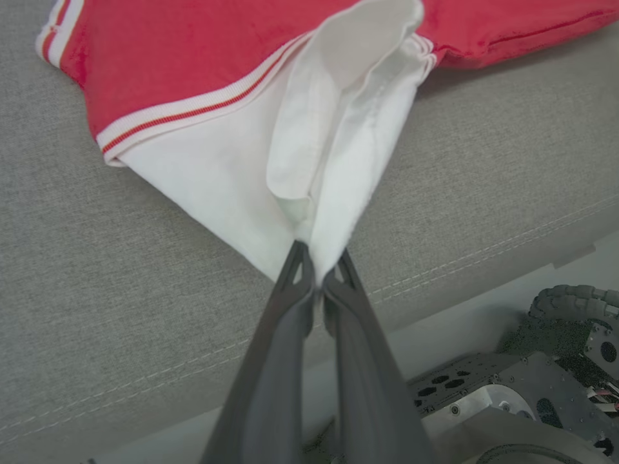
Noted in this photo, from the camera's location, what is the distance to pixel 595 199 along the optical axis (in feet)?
0.736

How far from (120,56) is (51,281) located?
11.6 centimetres

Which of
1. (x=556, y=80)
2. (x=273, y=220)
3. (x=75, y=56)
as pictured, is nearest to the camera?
(x=273, y=220)

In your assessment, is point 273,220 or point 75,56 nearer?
point 273,220

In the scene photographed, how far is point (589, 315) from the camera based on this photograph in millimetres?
457

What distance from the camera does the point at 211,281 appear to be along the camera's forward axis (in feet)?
0.529

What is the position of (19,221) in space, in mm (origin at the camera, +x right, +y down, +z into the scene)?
(-142, -5, 147)

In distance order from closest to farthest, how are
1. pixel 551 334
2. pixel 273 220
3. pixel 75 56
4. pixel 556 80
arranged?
pixel 273 220
pixel 75 56
pixel 556 80
pixel 551 334

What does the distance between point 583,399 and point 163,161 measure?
1.992 ft

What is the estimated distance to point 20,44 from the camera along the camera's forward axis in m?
0.163

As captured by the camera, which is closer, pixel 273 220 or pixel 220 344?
pixel 273 220

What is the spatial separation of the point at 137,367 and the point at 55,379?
3.6 centimetres

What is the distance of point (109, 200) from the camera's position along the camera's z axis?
15.7 centimetres

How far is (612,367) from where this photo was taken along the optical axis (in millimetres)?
439

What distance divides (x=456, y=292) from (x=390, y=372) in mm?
162

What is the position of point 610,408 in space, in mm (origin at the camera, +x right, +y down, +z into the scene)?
(438, 258, 441)

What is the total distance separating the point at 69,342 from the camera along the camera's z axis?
0.144 metres

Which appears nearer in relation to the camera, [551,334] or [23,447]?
[23,447]

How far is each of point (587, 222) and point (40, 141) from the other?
1.150 feet

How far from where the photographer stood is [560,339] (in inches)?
18.64

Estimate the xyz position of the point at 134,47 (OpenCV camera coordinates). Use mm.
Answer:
(-90, -95, 154)

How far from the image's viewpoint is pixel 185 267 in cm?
16.0

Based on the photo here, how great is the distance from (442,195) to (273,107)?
11.3 cm
